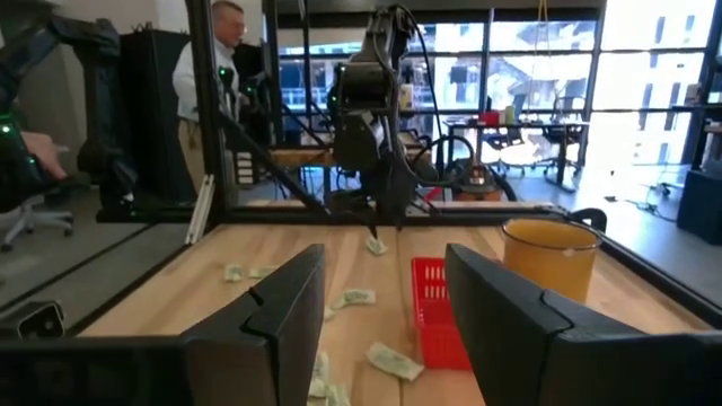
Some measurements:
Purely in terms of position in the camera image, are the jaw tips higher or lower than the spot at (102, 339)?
higher
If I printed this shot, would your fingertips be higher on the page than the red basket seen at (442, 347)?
yes
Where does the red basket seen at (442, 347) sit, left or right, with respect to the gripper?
right
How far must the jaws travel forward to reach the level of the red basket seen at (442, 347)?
0.176 meters
